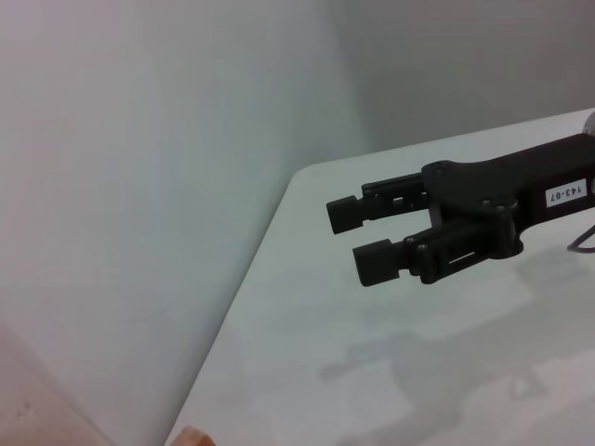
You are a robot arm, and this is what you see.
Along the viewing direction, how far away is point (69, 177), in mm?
The depth is 411 millimetres.
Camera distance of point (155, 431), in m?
I'd say 0.463 metres.
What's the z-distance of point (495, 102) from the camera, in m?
About 0.814 metres.
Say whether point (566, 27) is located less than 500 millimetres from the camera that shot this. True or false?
false
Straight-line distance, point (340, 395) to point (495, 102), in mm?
roughly 577 millimetres
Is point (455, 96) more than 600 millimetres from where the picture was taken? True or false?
true
